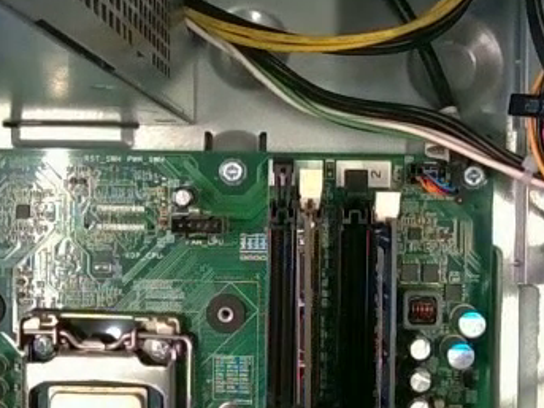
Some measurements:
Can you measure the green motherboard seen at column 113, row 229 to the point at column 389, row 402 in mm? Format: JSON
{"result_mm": 95}
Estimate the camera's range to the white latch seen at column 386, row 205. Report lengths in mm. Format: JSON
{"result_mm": 172}
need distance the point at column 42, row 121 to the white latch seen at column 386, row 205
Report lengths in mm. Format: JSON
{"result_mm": 109}
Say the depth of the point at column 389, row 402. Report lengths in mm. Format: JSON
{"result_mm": 177}
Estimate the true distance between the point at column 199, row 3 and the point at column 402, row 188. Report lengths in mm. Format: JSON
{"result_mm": 80}
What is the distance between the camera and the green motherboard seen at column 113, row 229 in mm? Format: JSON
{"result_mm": 193}
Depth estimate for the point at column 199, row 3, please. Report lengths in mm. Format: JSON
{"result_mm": 177}
